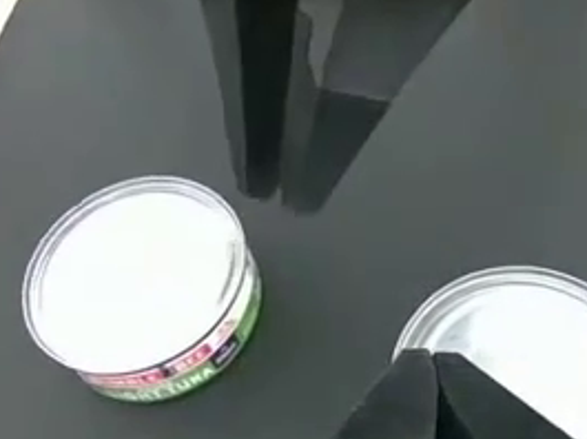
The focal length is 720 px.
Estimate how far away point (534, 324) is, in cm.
21.3
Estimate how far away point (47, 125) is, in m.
0.363
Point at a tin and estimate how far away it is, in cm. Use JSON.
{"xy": [140, 287], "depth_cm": 26.7}
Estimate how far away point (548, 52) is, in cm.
35.3
